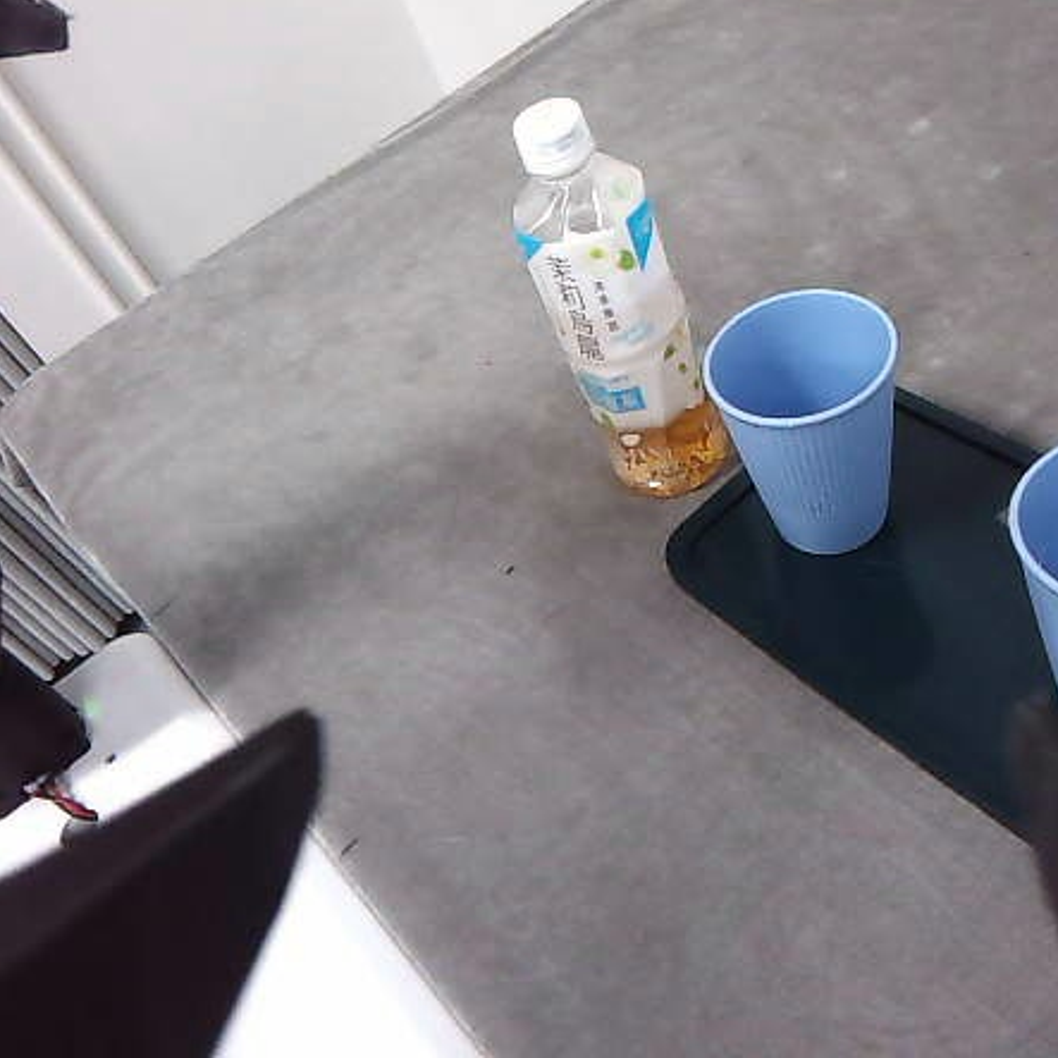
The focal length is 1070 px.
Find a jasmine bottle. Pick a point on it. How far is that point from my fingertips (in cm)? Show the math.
Where the fingertips would meet: at (675, 739), depth ≈ 12.3 cm
Jasmine bottle: at (612, 316), depth ≈ 48.0 cm
Ahead = object depth − fingertip depth = 48.0 − 12.3 = 35.7 cm
Right of the fingertips ≈ -2.5 cm
Down from the fingertips ≈ -10.3 cm
Straight-line distance = √(ahead² + right² + down²) = √(35.7² + (-2.5)² + (-10.3)²) = 37.2 cm
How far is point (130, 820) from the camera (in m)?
0.094
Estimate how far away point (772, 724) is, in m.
0.467
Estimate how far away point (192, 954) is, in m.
0.096
